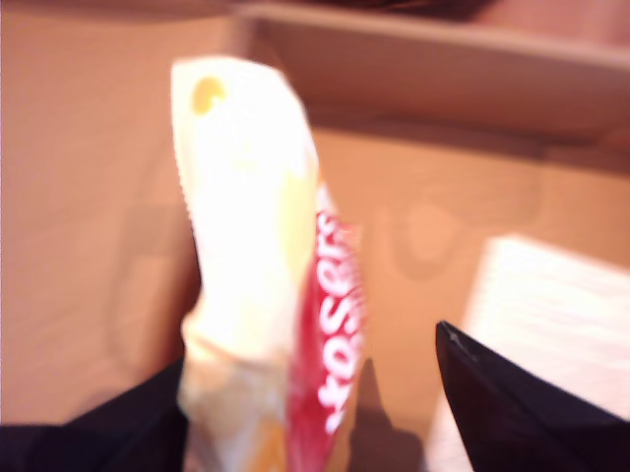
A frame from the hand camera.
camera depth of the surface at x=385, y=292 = 21 centimeters
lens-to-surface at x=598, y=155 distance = 21 centimeters
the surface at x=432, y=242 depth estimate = 22 centimeters
